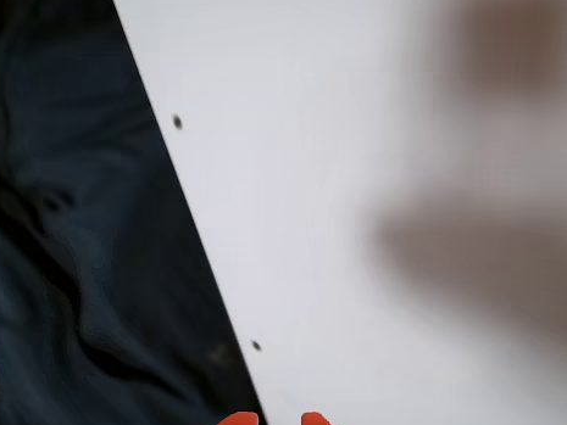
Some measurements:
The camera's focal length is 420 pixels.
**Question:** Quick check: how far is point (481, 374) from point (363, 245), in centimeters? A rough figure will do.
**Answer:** Around 8 centimeters.

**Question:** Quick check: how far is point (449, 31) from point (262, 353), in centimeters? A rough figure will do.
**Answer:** Around 22 centimeters.

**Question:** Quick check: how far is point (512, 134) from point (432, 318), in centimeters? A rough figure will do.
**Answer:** Around 9 centimeters.

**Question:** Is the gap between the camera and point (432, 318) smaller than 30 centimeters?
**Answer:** yes

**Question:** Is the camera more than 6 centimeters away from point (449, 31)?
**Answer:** yes

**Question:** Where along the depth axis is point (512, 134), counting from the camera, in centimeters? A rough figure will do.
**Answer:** Around 14 centimeters.

